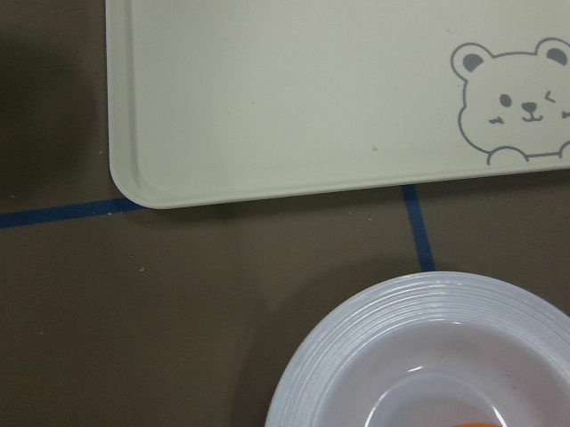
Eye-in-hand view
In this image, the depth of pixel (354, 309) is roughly 24.0 cm.
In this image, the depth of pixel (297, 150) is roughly 29.6 cm.
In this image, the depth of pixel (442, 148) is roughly 30.0 cm.
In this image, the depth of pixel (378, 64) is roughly 31.5 cm.
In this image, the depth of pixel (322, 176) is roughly 29.2 cm.
